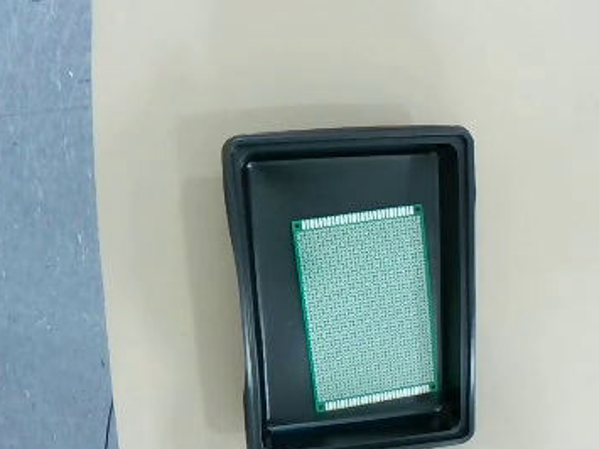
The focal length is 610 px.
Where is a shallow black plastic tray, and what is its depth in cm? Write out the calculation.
Pixel: (284, 179)
Edge pixels: (239, 302), (473, 284)
Apparent size = √((473 − 239)² + (302 − 284)²) = 235 px
True size ≈ 13.4 cm
Depth = focal length × true size / apparent size = 610 × 13.4 / 235 = 34.8 cm
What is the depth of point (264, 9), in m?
0.33
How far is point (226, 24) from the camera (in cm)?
32.8
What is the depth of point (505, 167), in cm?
35.9
